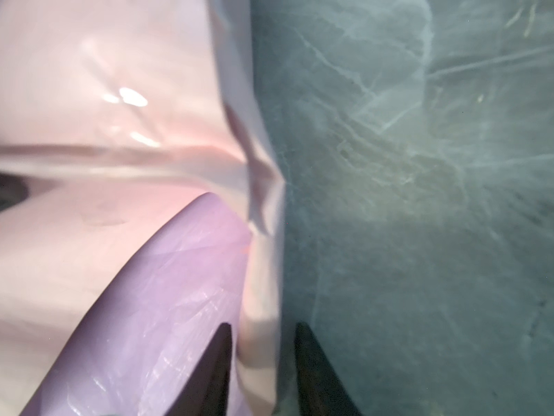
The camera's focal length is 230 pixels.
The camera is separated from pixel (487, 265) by 9.0 centimeters.
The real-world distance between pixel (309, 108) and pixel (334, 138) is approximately 1.9 centimeters.
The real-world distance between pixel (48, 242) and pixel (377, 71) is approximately 14.8 centimeters.
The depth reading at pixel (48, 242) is 8.1 centimeters.
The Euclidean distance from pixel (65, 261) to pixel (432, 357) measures 14.5 centimeters.
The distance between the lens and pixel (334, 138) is 10.7 centimeters.
